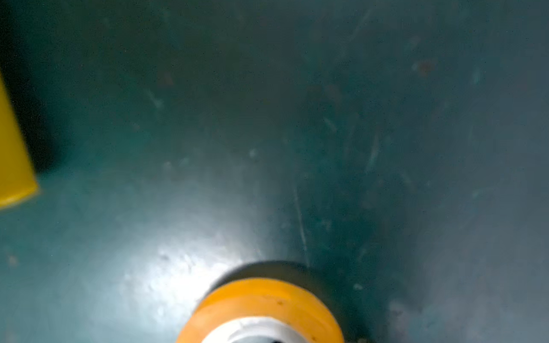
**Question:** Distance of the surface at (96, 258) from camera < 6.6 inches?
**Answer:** yes

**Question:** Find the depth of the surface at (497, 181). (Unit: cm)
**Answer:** 7.2 centimeters

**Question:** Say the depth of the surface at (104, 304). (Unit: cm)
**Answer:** 9.8 centimeters

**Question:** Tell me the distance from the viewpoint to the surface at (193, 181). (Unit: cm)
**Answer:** 8.6 centimeters

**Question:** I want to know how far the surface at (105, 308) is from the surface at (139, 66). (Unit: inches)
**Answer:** 2.8 inches

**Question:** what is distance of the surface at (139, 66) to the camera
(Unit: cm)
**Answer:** 8.2 centimeters

